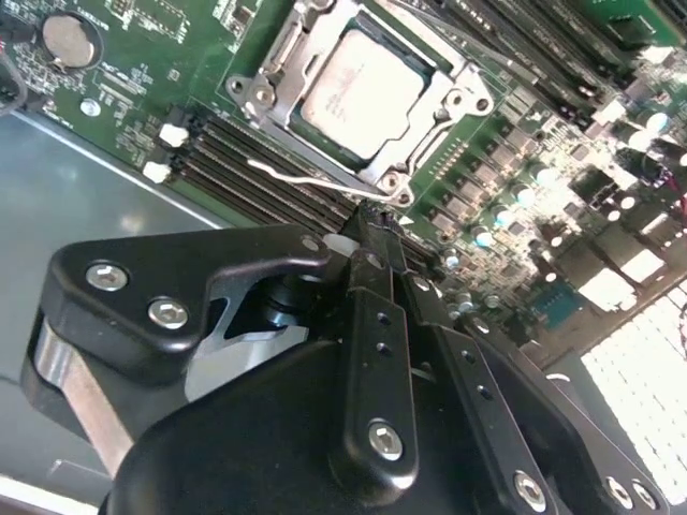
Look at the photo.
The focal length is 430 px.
### Which object has the greater depth, the cpu at pixel (360, 91) or the surface at (377, 436)?
cpu at pixel (360, 91)

### The surface at (447, 126) is how far from the camera, in centimetres? Just the number.
19.0

### Length of the straight line joining the cpu at pixel (360, 91) and the surface at (413, 310), in centimetres? Just the number.
11.0

### How far is the surface at (177, 357) from the cover at pixel (274, 91), in centimetres? Just the number.
14.6

### Determine whether the cover at pixel (274, 91) is positioned at a distance of less than 32 centimetres from the camera. (yes/no)
yes

